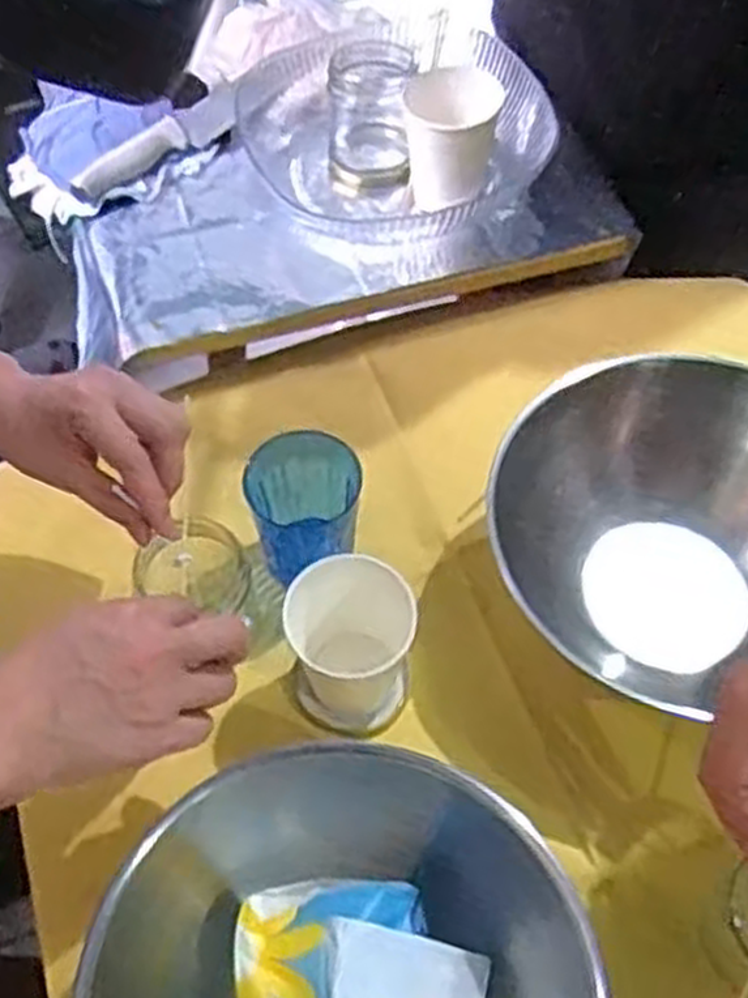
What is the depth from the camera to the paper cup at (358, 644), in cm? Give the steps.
Edge pixels: (352, 554), (352, 736)
Physical span parallel to the image plane ≈ 10.9 cm
Span in the image = 736 - 554 = 182 px
Focal length ≈ 1030 px
Depth = focal length · physical span / span in the image = 1030 · 10.9 / 182 = 61.7 cm
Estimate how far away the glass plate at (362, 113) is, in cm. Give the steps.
Edge pixels: (236, 128), (560, 128)
Physical span parallel to the image plane ≈ 25.8 cm
Span in the image = 560 - 236 = 324 px
Depth = focal length · physical span / span in the image = 1030 · 25.8 / 324 = 82.0 cm
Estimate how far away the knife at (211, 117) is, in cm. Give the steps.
Edge pixels: (75, 196), (350, 33)
Physical span parallel to the image plane ≈ 26.7 cm
Span in the image = √((350 - 75)² + (196 - 33)²) = 320 px
Depth = focal length · physical span / span in the image = 1030 · 26.7 / 320 = 85.9 cm
